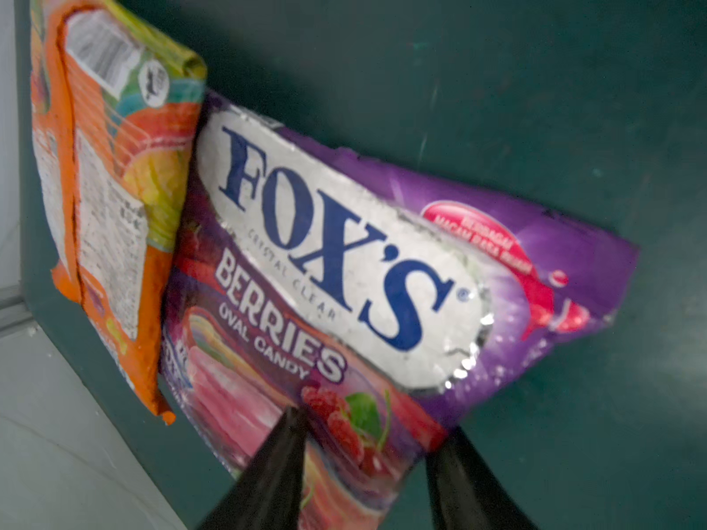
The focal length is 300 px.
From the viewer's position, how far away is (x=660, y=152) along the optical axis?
5.7 centimetres

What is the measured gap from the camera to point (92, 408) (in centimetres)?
29.3

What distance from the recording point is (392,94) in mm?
80

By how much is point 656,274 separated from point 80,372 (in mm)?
380

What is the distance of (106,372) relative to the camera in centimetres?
24.4

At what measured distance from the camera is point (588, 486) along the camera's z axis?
0.278ft

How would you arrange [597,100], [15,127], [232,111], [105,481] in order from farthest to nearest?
[105,481]
[15,127]
[232,111]
[597,100]

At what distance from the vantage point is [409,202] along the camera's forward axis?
2.63 inches

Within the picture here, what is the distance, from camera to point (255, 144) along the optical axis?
0.261 ft

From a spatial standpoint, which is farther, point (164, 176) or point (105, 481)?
point (105, 481)

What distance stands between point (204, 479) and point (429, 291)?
0.232 m

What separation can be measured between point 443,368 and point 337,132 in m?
0.069

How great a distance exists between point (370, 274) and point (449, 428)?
3.8cm

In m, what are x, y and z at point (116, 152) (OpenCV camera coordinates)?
(-0.071, -0.032, 0.092)

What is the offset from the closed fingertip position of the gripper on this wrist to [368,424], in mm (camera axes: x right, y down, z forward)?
(0, -10, -20)

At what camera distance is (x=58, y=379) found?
294 millimetres

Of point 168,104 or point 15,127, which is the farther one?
point 15,127

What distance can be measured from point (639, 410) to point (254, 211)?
112mm

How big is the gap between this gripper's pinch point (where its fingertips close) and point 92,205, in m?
0.123

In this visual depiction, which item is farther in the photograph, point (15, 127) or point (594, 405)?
point (15, 127)

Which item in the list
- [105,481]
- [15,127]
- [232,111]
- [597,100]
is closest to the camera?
[597,100]

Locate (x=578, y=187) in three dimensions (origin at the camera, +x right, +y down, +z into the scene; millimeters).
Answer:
(52, -17, 66)

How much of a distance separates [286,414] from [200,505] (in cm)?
21.0

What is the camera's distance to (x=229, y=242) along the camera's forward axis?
0.299ft

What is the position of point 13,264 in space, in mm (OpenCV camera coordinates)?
(-294, -1, 270)

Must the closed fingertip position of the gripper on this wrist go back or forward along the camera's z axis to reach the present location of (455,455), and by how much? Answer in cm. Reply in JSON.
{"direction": "back", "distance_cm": 2.7}

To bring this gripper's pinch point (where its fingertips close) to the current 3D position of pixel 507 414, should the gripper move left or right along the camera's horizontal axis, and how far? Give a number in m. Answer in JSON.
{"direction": "right", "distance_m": 0.043}
